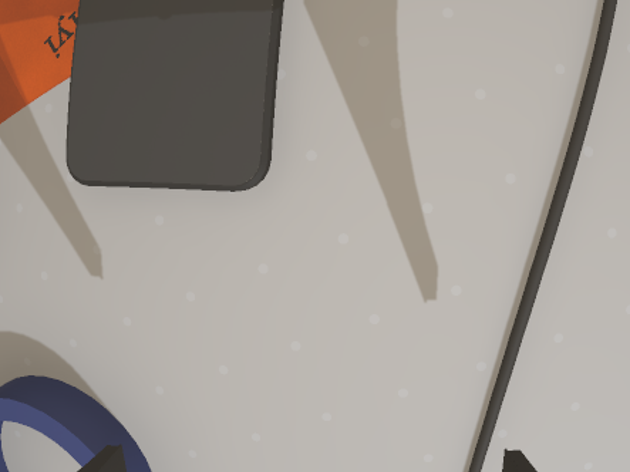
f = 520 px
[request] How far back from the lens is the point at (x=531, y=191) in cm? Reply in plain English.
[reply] Somewhere near 15.6 cm.
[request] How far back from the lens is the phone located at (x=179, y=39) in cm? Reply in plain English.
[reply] Somewhere near 15.7 cm.
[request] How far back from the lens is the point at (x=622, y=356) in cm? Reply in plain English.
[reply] Somewhere near 15.8 cm.
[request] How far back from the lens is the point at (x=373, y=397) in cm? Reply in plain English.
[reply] Somewhere near 17.3 cm.
